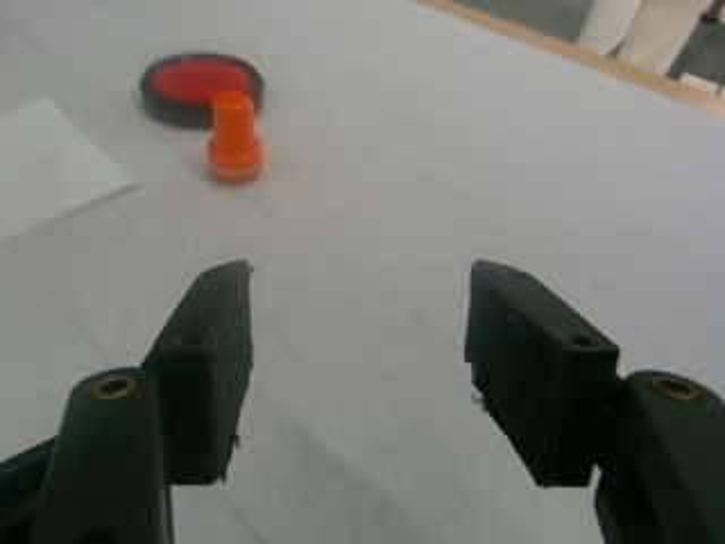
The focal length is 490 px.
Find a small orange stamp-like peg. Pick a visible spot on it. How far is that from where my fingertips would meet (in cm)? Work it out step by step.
Where the fingertips would meet: at (355, 300), depth ≈ 11.2 cm
Small orange stamp-like peg: at (234, 148), depth ≈ 22.1 cm
Forward = object depth − fingertip depth = 22.1 − 11.2 = 10.9 cm
Right of the fingertips ≈ -4.6 cm
Down from the fingertips ≈ -6.2 cm
Total distance = √(forward² + right² + down²) = √(10.9² + (-4.6)² + (-6.2)²) = 13.4 cm
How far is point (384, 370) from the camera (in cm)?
17.0
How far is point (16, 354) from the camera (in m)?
0.162
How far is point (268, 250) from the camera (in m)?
0.206
